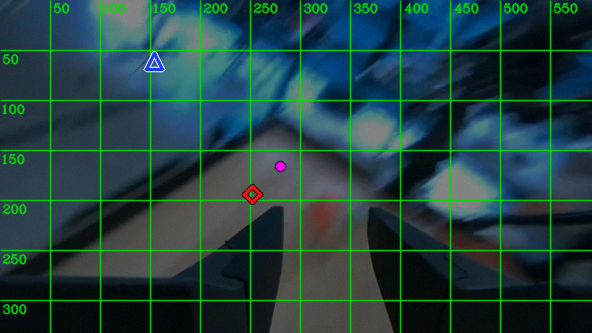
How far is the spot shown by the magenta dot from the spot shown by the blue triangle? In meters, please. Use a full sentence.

The real-world distance between the spot shown by the magenta dot and the spot shown by the blue triangle is approximately 2.833 meters.

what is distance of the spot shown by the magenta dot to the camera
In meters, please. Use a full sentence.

From where the picture was taken, the spot shown by the magenta dot is about 0.706 meters away.

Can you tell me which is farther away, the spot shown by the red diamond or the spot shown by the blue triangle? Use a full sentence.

Between the spot shown by the red diamond and the spot shown by the blue triangle, the greater distance from the camera belongs to the spot shown by the blue triangle.

